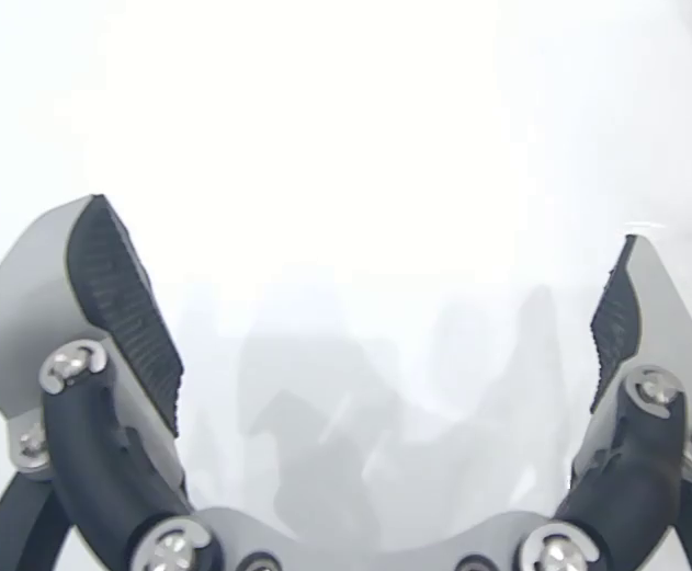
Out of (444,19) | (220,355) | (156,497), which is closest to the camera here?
(156,497)

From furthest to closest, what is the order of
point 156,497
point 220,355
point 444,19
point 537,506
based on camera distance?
point 444,19, point 220,355, point 537,506, point 156,497

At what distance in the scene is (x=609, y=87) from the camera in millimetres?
189

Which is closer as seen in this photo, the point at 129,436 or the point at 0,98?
the point at 129,436

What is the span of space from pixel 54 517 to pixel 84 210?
0.047m

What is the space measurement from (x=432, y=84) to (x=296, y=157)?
0.204 ft

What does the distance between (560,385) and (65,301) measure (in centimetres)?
13.7

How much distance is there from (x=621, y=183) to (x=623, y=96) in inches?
1.51

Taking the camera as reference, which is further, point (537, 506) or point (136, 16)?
point (136, 16)

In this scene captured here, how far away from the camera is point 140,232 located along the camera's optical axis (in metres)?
0.201

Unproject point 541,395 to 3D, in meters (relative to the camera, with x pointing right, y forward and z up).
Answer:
(0.059, 0.161, -0.033)

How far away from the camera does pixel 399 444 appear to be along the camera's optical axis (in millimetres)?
164

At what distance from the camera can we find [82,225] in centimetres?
8.9

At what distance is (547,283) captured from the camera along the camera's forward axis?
0.171m

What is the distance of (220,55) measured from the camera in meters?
0.224

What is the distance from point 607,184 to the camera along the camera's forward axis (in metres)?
0.177

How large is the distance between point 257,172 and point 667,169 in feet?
0.491

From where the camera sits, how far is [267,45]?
0.222 m

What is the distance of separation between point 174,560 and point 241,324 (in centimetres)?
12.4

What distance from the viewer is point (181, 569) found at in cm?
6.1

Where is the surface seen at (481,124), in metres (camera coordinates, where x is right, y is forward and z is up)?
(0.052, 0.193, 0.061)

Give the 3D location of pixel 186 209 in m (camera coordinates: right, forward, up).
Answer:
(-0.061, 0.202, 0.029)

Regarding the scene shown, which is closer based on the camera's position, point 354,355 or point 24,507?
point 24,507
